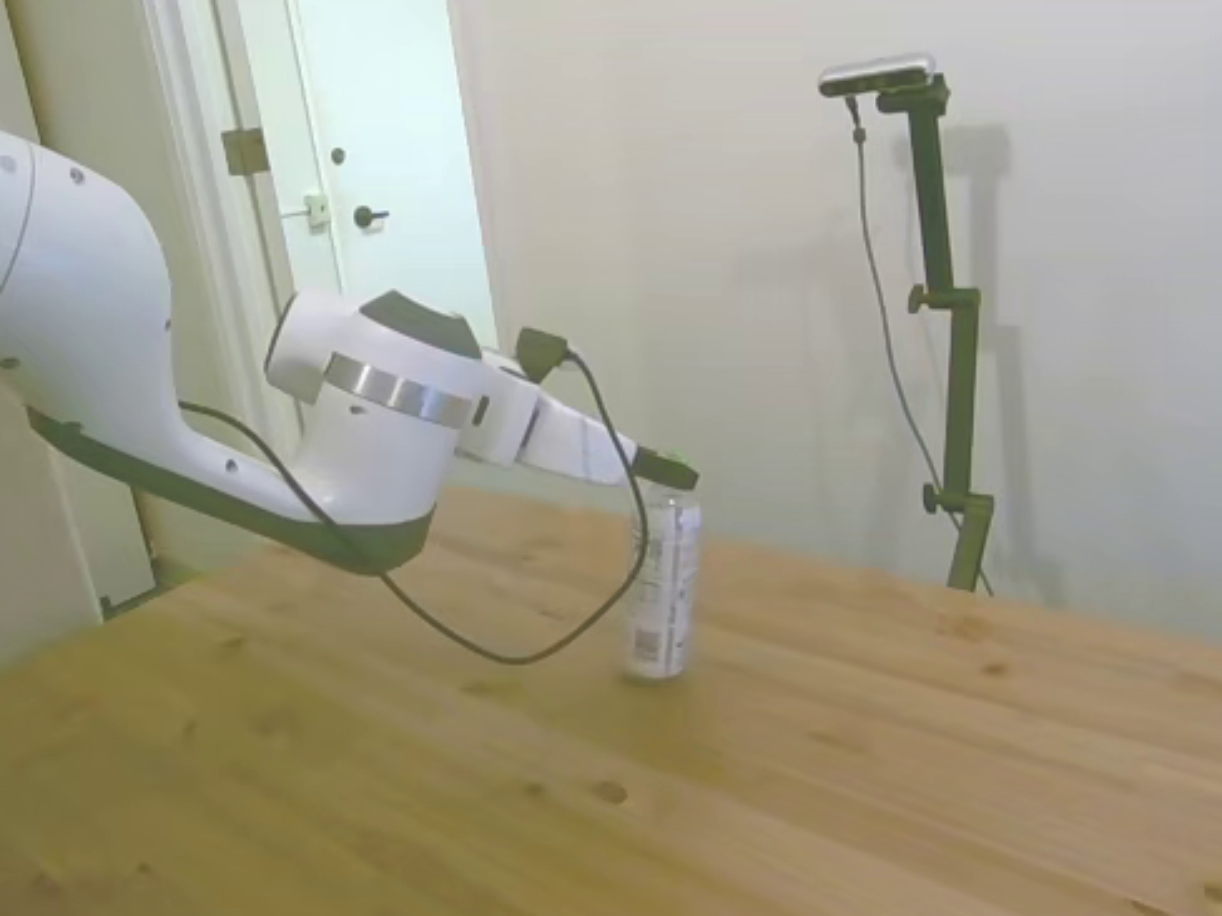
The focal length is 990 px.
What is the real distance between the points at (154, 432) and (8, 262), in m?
0.116
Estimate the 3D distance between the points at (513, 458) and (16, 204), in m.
0.353
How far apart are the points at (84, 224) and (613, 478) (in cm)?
38.3
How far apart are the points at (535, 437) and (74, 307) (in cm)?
32.2
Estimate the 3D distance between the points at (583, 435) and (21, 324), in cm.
36.2
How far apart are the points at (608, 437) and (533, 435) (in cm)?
5.3
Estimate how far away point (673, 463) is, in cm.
80.7
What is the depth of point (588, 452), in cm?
69.6
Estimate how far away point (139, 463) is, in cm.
52.2
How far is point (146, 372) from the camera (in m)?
0.503
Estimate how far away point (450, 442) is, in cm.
63.8
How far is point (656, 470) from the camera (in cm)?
79.9
